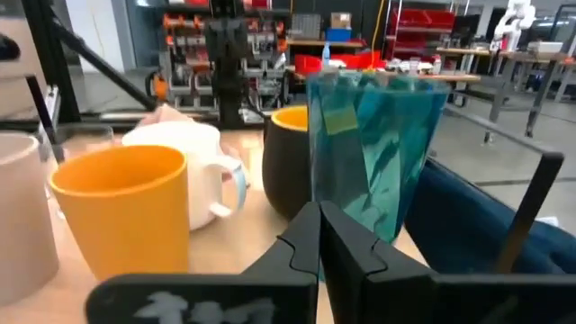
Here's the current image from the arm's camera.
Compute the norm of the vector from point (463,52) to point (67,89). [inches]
163.5
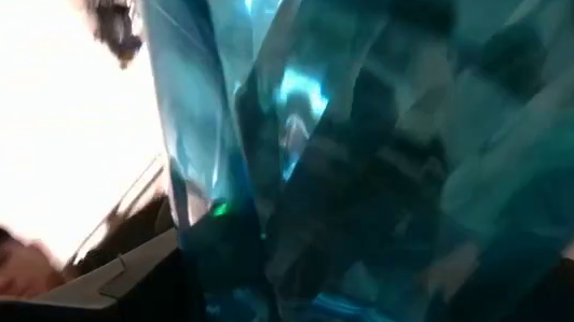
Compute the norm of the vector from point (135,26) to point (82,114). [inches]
30.9
